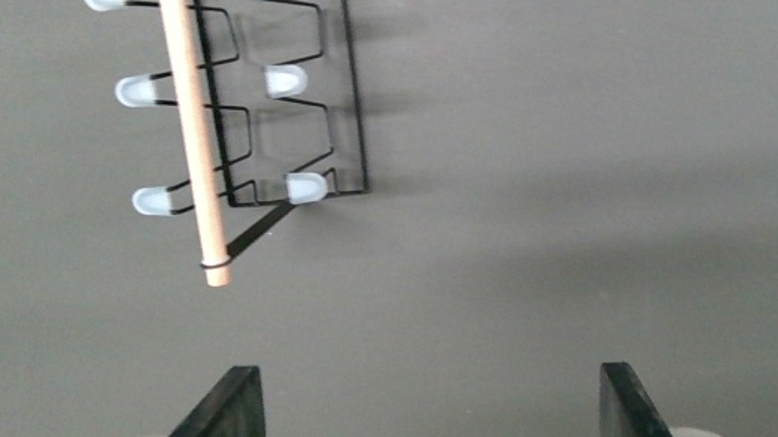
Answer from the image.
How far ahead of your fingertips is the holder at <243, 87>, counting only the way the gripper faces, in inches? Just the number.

14.8

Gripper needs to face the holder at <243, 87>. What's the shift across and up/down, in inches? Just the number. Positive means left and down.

+7.8, -4.7

